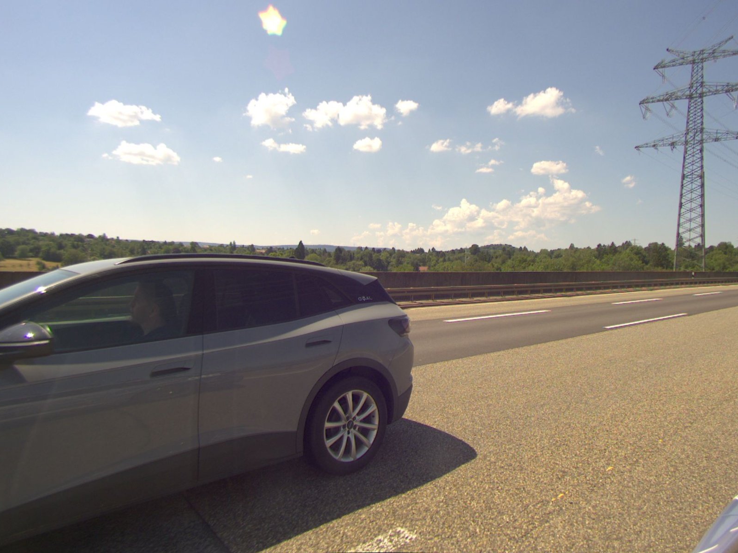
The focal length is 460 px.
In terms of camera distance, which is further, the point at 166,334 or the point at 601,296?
the point at 601,296

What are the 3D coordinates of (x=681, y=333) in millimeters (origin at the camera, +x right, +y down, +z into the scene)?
(7500, 1318, 10782)

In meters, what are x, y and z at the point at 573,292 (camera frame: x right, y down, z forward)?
(12.75, 0.94, 28.14)

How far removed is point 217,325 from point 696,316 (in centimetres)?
1627

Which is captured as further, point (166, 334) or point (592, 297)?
point (592, 297)

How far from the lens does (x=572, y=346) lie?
30.1 ft

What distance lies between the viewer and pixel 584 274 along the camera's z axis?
3124 cm

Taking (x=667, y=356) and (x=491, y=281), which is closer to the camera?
(x=667, y=356)

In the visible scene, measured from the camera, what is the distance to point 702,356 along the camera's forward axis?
798 centimetres

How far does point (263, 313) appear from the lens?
3143 millimetres

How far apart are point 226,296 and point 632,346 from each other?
28.2ft

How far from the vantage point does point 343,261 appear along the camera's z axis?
3812mm

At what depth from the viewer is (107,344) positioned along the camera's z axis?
153 inches

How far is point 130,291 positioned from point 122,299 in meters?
0.10

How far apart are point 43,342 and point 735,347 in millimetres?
10958

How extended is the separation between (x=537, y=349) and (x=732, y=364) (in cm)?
304

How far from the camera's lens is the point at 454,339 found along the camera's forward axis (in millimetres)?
10058

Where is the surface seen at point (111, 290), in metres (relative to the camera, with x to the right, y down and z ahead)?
(-1.58, 0.08, 2.87)

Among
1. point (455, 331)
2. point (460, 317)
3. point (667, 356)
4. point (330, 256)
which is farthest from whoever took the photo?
point (460, 317)

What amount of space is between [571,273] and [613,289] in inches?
154

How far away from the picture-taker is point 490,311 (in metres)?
16.7

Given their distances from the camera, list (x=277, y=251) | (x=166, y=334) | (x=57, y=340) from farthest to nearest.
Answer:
(x=166, y=334), (x=277, y=251), (x=57, y=340)

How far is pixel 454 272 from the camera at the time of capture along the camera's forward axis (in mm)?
22854
